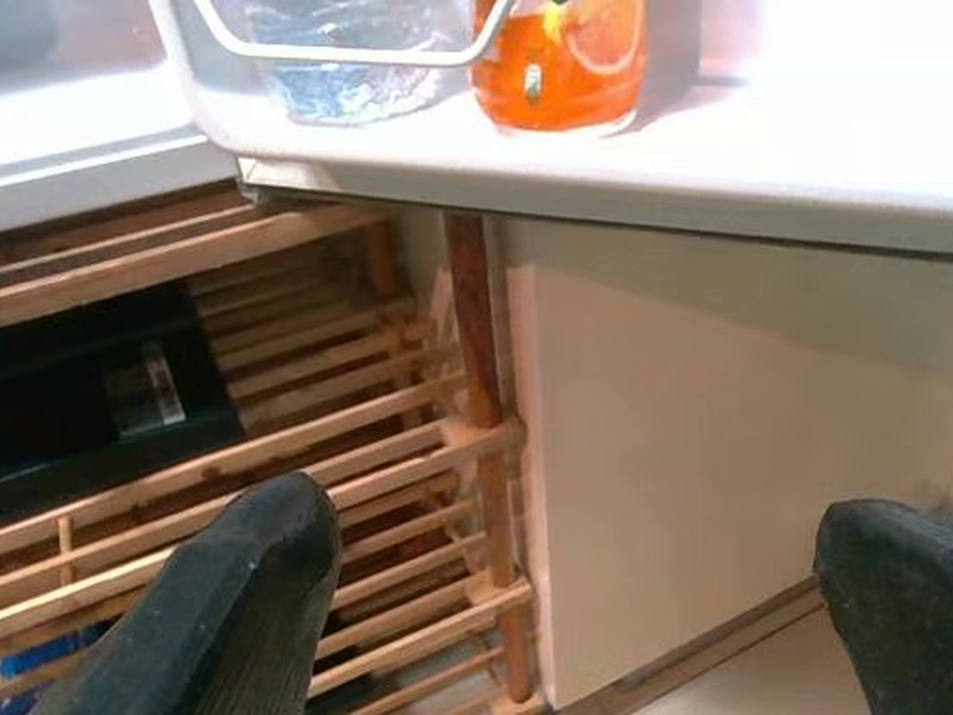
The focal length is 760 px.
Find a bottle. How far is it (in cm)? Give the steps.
Location: (564, 66)
Edges: (473, 67), (644, 67)
Size in pixels = 644 − 473 = 171 px
Actual size ≈ 5.0 cm
Distance from the camera = focal length × actual size ÷ size in pixels = 760 × 5.0 ÷ 171 = 22.2 cm
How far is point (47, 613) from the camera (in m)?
0.450
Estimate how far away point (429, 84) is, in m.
0.248
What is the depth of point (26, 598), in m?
0.459
